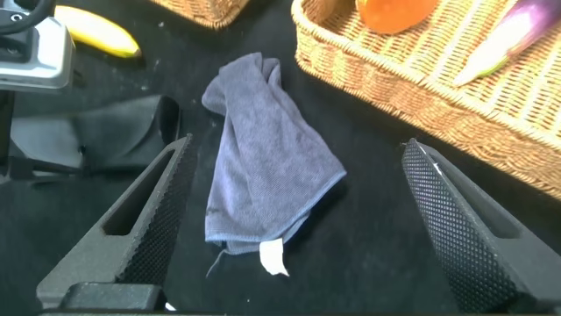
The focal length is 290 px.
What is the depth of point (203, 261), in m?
0.265
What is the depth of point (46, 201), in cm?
30.0
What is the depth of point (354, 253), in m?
0.252
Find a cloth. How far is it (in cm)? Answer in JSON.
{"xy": [277, 170], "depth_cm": 25.8}
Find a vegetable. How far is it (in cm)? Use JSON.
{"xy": [532, 17], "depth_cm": 25.2}
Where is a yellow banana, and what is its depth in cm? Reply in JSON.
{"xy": [94, 31], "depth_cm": 33.1}
